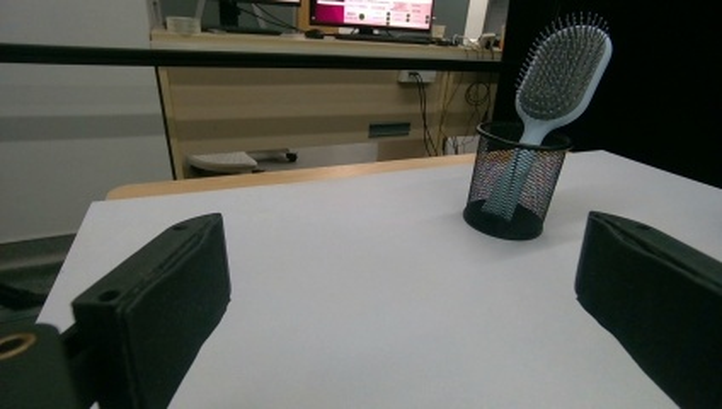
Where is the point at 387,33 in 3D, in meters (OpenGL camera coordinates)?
(0.128, 0.851, -1.830)

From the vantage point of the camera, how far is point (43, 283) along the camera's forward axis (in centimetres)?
120.6

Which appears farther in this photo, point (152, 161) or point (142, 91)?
point (152, 161)

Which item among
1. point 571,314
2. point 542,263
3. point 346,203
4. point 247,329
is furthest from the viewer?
point 346,203

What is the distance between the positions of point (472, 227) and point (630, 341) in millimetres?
314

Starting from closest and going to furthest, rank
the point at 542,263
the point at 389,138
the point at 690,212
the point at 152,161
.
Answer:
1. the point at 542,263
2. the point at 690,212
3. the point at 152,161
4. the point at 389,138

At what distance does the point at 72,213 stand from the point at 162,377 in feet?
4.964

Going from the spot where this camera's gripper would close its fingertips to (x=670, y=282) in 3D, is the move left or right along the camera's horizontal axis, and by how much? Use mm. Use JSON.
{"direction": "right", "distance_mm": 48}

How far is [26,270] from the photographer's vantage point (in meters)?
1.246

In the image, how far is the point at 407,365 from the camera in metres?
0.221

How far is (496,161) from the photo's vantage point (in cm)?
34.3

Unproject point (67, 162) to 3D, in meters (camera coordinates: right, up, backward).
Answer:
(-0.947, 0.135, -1.179)

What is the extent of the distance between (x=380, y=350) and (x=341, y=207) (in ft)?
0.667

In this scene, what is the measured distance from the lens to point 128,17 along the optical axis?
3.629 feet

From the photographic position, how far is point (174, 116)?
1300 millimetres

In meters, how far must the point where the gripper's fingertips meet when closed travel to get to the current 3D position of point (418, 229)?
0.267

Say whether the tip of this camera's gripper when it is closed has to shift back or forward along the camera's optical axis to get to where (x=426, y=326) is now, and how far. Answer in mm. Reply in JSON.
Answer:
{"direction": "forward", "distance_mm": 138}

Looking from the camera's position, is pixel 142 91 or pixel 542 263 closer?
pixel 542 263

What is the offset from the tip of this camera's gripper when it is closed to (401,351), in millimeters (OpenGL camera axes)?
(15, -84, -117)

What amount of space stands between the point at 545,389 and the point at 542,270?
132 millimetres

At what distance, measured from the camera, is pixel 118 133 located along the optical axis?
1.216 m

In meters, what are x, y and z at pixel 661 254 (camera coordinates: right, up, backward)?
(0.058, -0.010, -0.071)

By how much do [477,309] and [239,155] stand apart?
1.914 metres

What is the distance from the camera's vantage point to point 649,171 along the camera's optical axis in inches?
23.37

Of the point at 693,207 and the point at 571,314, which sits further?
the point at 693,207

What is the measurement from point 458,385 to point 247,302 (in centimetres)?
15.0

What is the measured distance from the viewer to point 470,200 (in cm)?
38.6
